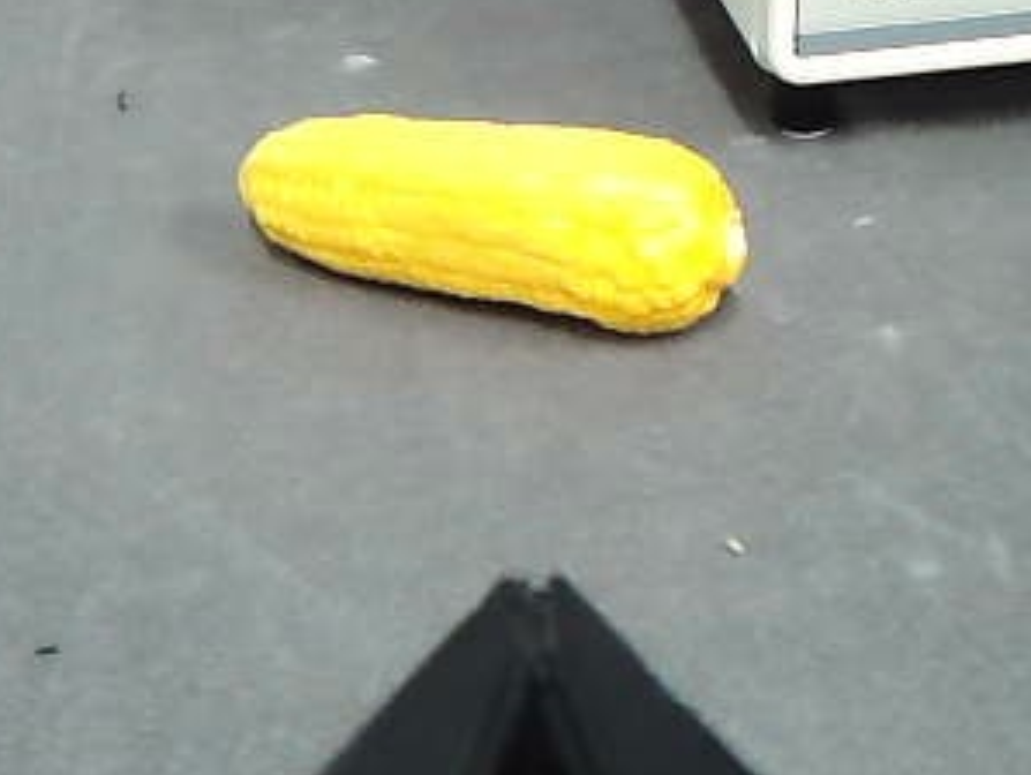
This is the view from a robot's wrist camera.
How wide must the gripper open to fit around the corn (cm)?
roughly 4.1 cm
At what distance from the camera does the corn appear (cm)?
roughly 35.1 cm
